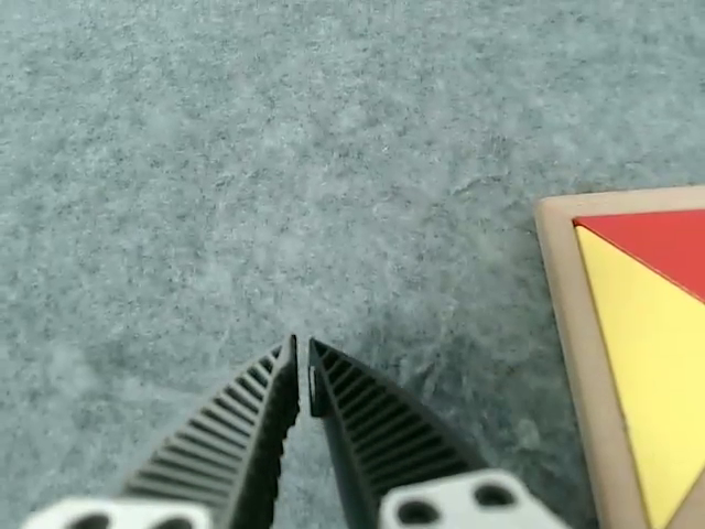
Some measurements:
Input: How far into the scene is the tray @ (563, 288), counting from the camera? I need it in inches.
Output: Estimated at 6.6 inches.
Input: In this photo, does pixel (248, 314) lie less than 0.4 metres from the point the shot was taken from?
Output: yes
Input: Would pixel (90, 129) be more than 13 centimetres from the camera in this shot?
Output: yes
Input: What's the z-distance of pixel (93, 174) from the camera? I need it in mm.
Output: 206 millimetres from the camera.
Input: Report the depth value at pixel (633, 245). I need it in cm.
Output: That's 16.9 centimetres.
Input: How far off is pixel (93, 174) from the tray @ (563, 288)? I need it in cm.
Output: roughly 18.7 centimetres
